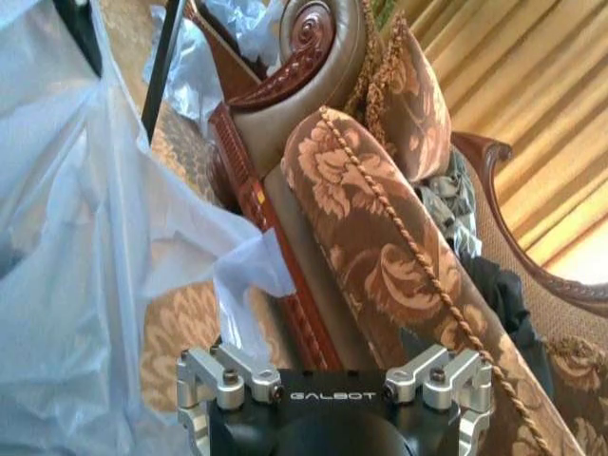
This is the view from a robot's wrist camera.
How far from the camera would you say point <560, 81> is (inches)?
Around 77.4 inches.
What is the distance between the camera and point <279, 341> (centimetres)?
Maybe 87.4 centimetres.
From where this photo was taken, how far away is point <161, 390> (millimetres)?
Roughly 529 millimetres from the viewpoint.
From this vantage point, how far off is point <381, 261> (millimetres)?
632 millimetres or so.
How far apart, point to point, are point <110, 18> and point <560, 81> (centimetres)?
Straight line: 247.2 centimetres.
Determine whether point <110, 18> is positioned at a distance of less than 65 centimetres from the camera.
No
